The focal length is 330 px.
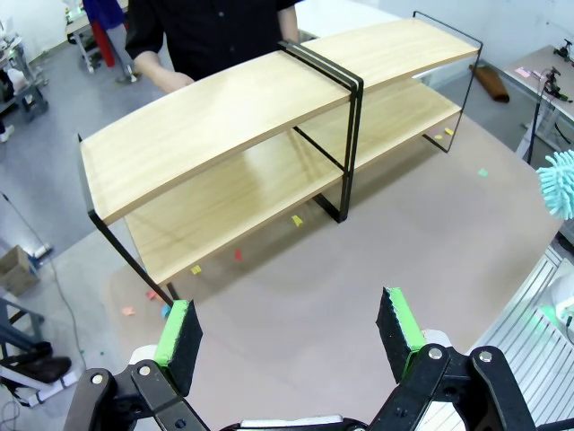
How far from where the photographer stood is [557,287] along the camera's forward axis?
0.69 metres

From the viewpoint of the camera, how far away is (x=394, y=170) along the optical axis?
0.82 metres

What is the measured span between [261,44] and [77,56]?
4.49 metres

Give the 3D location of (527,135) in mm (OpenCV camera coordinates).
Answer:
(1550, -548, 1645)

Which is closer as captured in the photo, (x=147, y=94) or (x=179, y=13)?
(x=179, y=13)

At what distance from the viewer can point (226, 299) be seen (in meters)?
0.65

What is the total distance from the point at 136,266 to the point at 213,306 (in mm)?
245

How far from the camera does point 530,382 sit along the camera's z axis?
58.8 cm

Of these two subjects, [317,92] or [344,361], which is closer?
[317,92]

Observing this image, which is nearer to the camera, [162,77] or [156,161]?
[156,161]

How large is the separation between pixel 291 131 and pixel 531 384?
2.869 feet

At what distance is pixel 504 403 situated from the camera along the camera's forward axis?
0.213ft

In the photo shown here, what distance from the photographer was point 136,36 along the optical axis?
67.0 centimetres

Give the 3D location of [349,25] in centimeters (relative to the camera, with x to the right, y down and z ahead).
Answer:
(31.0, -97.2, 140.9)

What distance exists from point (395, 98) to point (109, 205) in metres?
0.69

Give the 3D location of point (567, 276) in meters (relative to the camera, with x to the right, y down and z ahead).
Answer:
(0.803, 0.160, 0.675)

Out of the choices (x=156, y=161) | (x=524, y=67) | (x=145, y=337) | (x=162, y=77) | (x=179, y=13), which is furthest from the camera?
(x=524, y=67)

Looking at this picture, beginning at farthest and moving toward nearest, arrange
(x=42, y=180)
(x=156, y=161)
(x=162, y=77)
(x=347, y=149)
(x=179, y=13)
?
(x=42, y=180)
(x=162, y=77)
(x=179, y=13)
(x=347, y=149)
(x=156, y=161)

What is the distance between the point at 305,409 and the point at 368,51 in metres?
0.67

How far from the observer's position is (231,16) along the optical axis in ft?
2.26

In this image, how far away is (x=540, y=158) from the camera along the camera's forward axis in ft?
6.36

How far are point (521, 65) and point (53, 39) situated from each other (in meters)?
5.57

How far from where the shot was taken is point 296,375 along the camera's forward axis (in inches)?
21.70
